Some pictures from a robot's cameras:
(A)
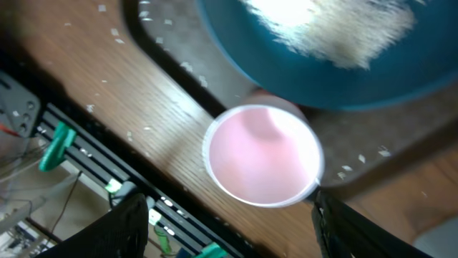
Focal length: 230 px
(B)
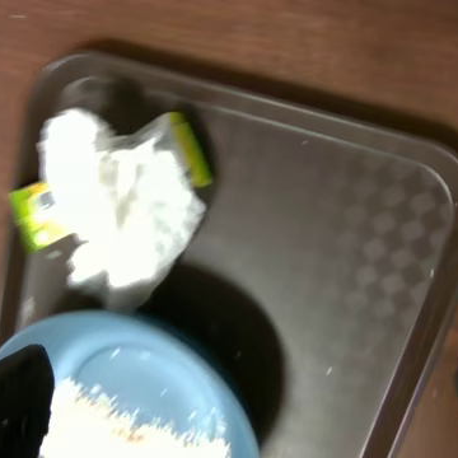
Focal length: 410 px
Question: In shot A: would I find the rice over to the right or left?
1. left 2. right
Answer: 2.

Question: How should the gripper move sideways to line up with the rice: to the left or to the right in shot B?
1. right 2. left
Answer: 2.

